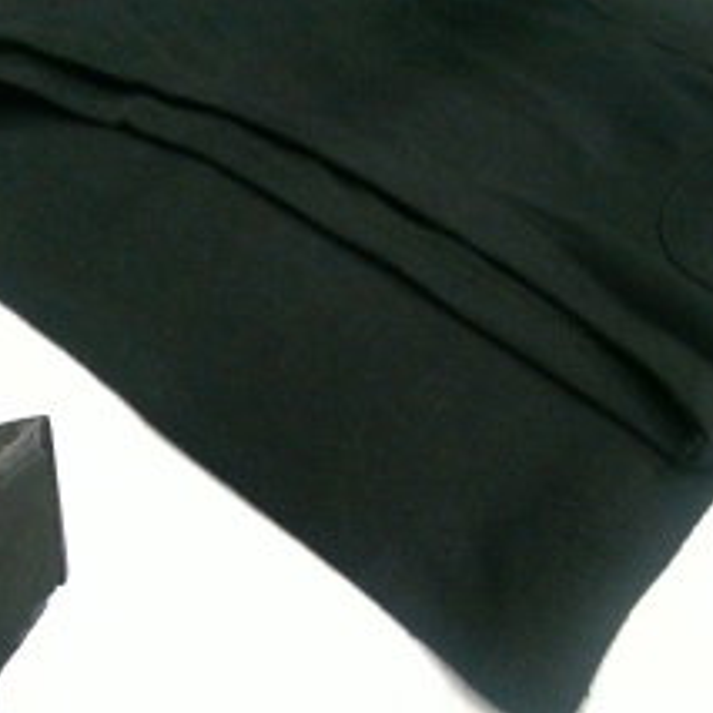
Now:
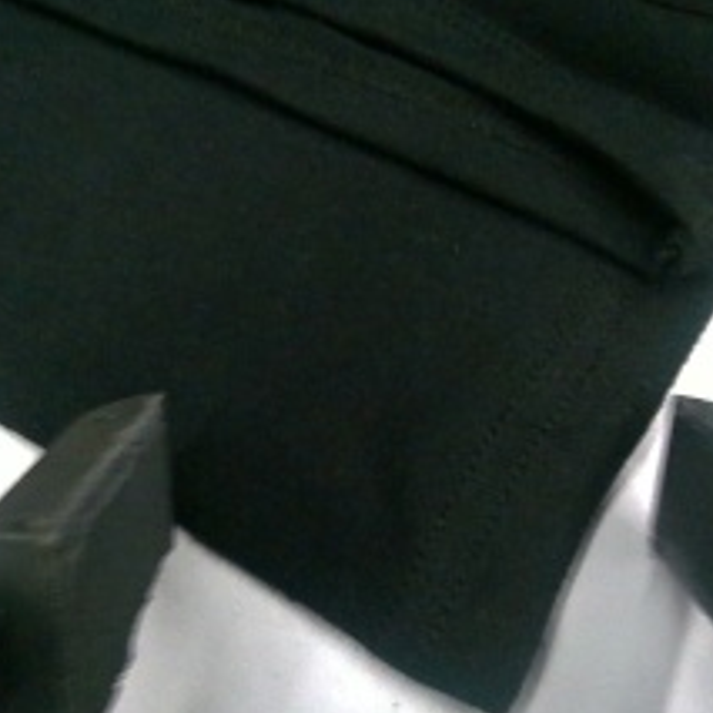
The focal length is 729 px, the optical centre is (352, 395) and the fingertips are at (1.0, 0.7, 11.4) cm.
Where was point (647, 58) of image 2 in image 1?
[688, 317]
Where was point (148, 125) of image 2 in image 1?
[339, 291]
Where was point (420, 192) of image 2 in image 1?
[523, 375]
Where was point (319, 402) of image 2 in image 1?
[444, 503]
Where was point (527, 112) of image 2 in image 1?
[603, 336]
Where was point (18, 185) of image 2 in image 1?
[244, 313]
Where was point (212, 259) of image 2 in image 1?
[376, 391]
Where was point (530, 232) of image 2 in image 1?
[596, 417]
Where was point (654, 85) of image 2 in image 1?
[691, 335]
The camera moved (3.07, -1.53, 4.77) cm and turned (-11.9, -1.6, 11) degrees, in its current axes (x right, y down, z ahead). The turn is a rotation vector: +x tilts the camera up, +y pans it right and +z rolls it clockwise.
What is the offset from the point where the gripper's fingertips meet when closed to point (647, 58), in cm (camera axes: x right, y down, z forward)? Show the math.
In image 1: (688, 317)
Lens distortion: small
Without the rotation = (688, 317) rotated by (11.9, 1.6, -11) degrees = (695, 86)
Parallax in x = 695 − 647 = 48 px
Pixels from centre = 695 − 352 = 343 px
Depth = (focal length × move right − pixels from centre × move ahead) ÷ parallax = (729 × 3.07 − 343 × 4.77) ÷ 48 = (2238.03 − 1636.11) ÷ 48 = 601.92 ÷ 48 = 12.5 cm
Right of the camera = (x − centre x) × depth ÷ focal length = (647 − 352) × 12.5 ÷ 729 = 5.1 cm
Down from the camera = (y − centre y) × depth ÷ focal length = (58 − 395) × 12.5 ÷ 729 = -5.8 cm
From the fingertips = (right, down, depth) − fingertips = (5.1, -5.8, 12.5) − (1.0, 0.7, 11.4) = (4.1, -6.5, 1.1) cm
Between the fingers? no
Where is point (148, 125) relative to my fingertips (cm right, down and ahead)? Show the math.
In image 1: (339, 291)
Lens distortion: small
Without the rotation = (339, 291) rotated by (11.9, 1.6, -11) degrees = (323, 133)
Parallax in x = 323 − 148 = 175 px
Pixels from centre = 323 − 352 = -29 px
Depth = (focal length × move right − pixels from centre × move ahead) ÷ parallax = (729 × 3.07 − (-29) × 4.77) ÷ 175 = (2238.03 − (-138.33)) ÷ 175 = 2376.36 ÷ 175 = 13.6 cm
Right of the camera = (x − centre x) × depth ÷ focal length = (148 − 352) × 13.6 ÷ 729 = -3.8 cm
Down from the camera = (y − centre y) × depth ÷ focal length = (125 − 395) × 13.6 ÷ 729 = -5.0 cm
From the fingertips = (right, down, depth) − fingertips = (-3.8, -5.0, 13.6) − (1.0, 0.7, 11.4) = (-4.8, -5.7, 2.2) cm
Between the fingers? no
